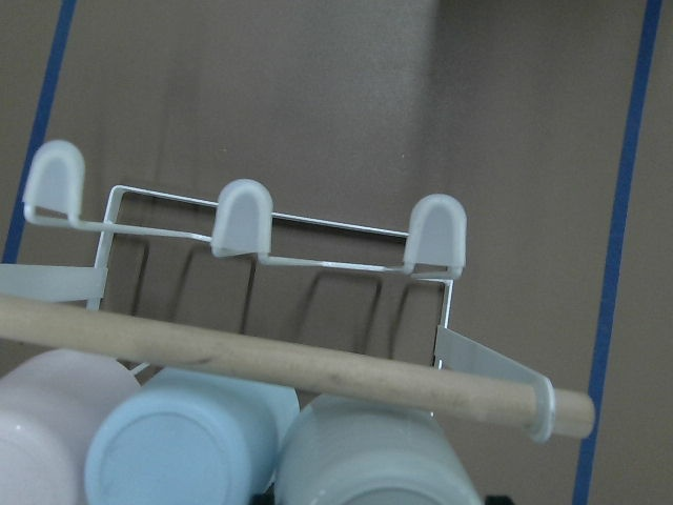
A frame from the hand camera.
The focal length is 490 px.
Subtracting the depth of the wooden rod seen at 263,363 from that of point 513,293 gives 17.4 centimeters.
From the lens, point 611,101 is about 33.0 centimeters away.
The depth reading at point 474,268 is 32.3 centimeters.
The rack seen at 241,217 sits 16.8 centimeters from the camera.
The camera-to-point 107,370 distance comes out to 22.1 centimeters.
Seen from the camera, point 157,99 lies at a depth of 33.3 centimeters.
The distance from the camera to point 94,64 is 33.5 centimeters.
